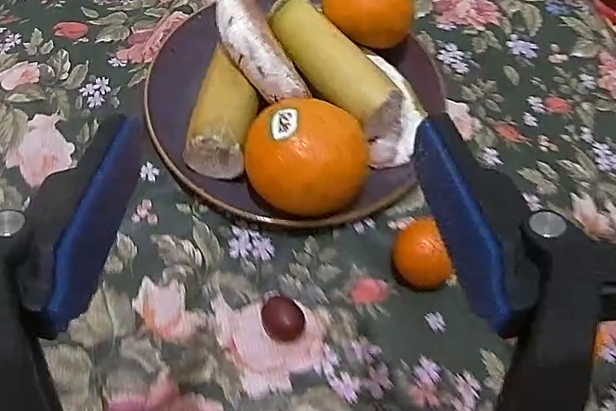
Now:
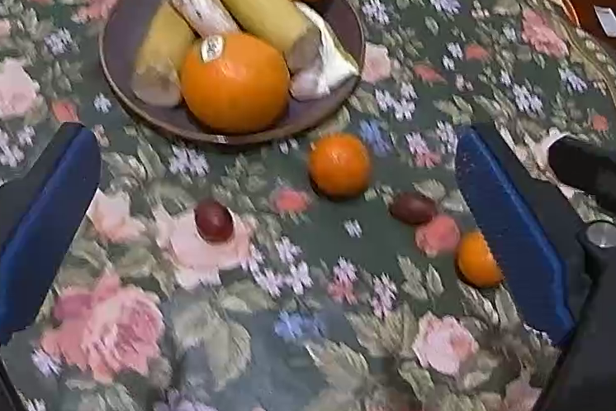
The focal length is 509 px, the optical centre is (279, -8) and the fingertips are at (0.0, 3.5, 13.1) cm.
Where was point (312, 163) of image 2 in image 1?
[395, 251]
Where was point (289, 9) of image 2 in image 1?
[367, 68]
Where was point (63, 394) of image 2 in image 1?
out of view
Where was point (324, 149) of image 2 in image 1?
[410, 237]
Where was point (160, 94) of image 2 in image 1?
[218, 167]
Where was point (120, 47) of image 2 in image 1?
[168, 103]
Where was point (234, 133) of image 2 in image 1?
[305, 217]
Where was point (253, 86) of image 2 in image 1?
[331, 168]
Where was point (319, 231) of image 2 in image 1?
[398, 326]
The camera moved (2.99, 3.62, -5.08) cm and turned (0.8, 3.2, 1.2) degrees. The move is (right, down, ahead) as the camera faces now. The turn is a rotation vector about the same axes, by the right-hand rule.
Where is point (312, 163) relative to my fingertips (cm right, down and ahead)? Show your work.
Same point in image 1: (395, 251)
Lens distortion: too large to triangulate
Estimated depth ≈ 28.1 cm
Right of the camera ≈ 1.9 cm
Down from the camera ≈ 9.9 cm
Offset = (right, down, depth) − fingertips = (1.9, 9.9, 28.1) − (0.0, 3.5, 13.1) = (1.9, 6.4, 15.0) cm
Is that point where the fingertips would close? no
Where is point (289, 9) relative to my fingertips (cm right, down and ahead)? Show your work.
Same point in image 1: (367, 68)
Lens distortion: small
With the camera's turn undone = (367, 68) rotated by (-0.8, -3.2, -1.2) degrees = (340, 73)
Disparity in y = 73 − 9 = 64 px
Pixels from centre = 73 − (-8) = 81 px
Depth = (focal length × move down − pixels from centre × move ahead) ÷ disparity = (509 × 3.62 − 81 × (-5.08)) ÷ 64 = (1842.58 − (-411.48)) ÷ 64 = 2254.06 ÷ 64 = 35.2 cm
Right of the camera = (x − centre x) × depth ÷ focal length = (289 − 279) × 35.2 ÷ 509 = 0.7 cm
Down from the camera = (y − centre y) × depth ÷ focal length = (9 − (-8)) × 35.2 ÷ 509 = 1.2 cm
Offset = (right, down, depth) − fingertips = (0.7, 1.2, 35.2) − (0.0, 3.5, 13.1) = (0.7, -2.3, 22.1) cm
Is that point where the fingertips would close? no
